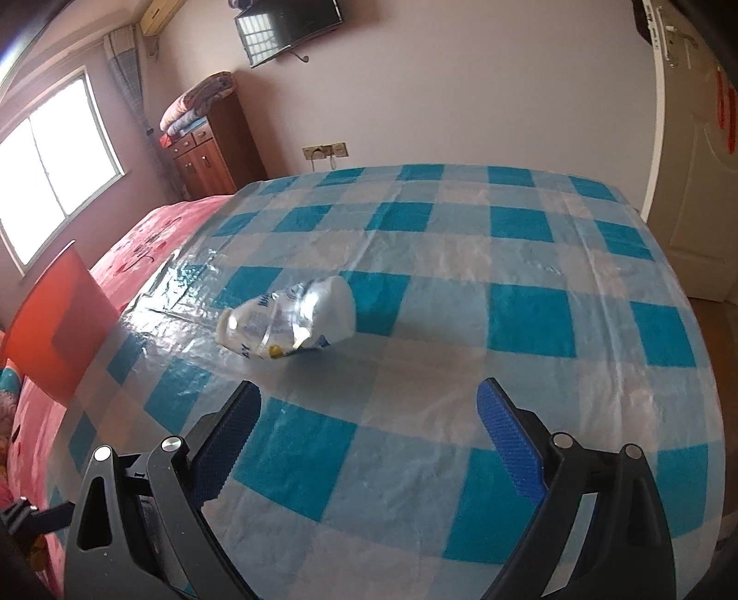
<question>Depth reading at the crumpled bottle at (286, 318) in cm?</question>
<answer>roughly 16.9 centimetres</answer>
<question>The spot at pixel (371, 63) or the spot at pixel (282, 315): which one is nearer the camera?</question>
<answer>the spot at pixel (282, 315)</answer>
<question>How far from the checked tablecloth at (461, 286) is the crumpled bottle at (286, 318) in cm?</question>
<answer>roughly 11.6 centimetres</answer>
<question>Estimate the camera's range to the checked tablecloth at (461, 286). Report lengths in cm.</question>
<answer>roughly 18.6 centimetres</answer>
<question>How far does the spot at pixel (597, 237) lie from the point of view of this shot in cm?</question>
<answer>roughly 19.3 centimetres</answer>
<question>What's farther from the viewpoint: the spot at pixel (419, 363) or the spot at pixel (533, 131)?</question>
<answer>the spot at pixel (533, 131)</answer>
<question>Straight-line distance, the spot at pixel (533, 131) to the spot at pixel (597, 237) in cm?</question>
<answer>roughly 112.6 centimetres</answer>
